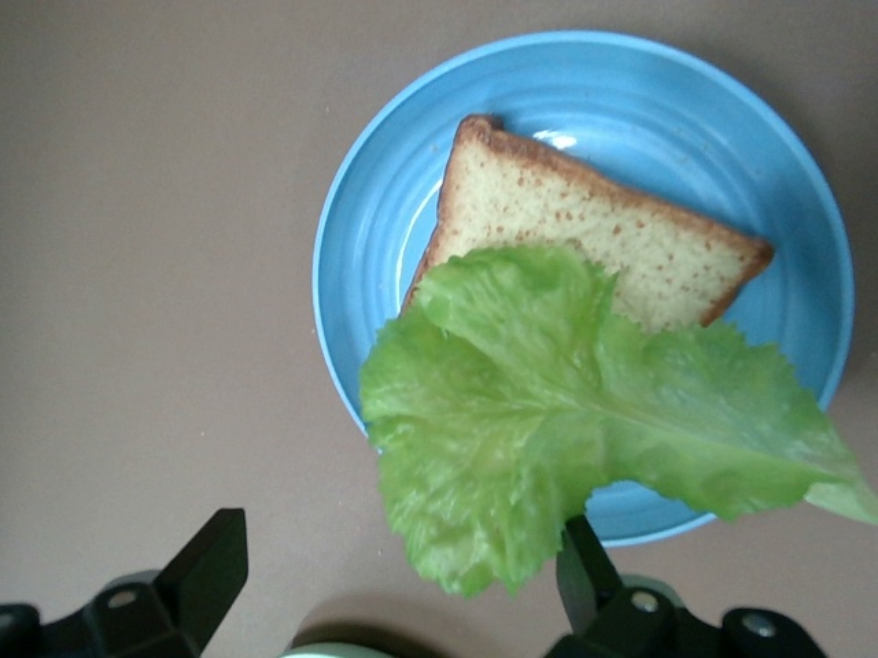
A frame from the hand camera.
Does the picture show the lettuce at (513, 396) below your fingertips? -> No.
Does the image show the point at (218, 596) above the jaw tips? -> No.
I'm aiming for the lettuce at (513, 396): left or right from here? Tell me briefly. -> With the gripper as reference, the lettuce at (513, 396) sits to the right.
